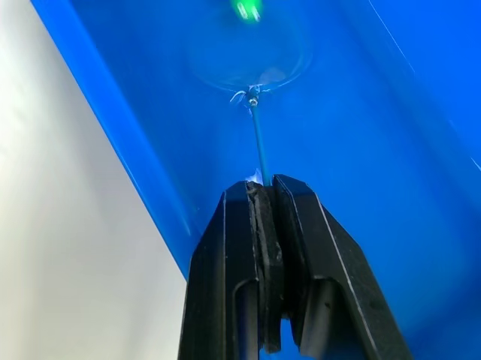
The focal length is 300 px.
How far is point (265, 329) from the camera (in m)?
0.06
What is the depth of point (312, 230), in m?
0.06
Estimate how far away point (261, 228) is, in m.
0.07
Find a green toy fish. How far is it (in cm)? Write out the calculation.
Location: (244, 13)
Edge pixels: (235, 11), (261, 11)
Apparent size = 261 − 235 = 26 px
True size ≈ 1.4 cm
Distance from the camera = focal length × true size / apparent size = 300 × 1.4 / 26 = 16.2 cm
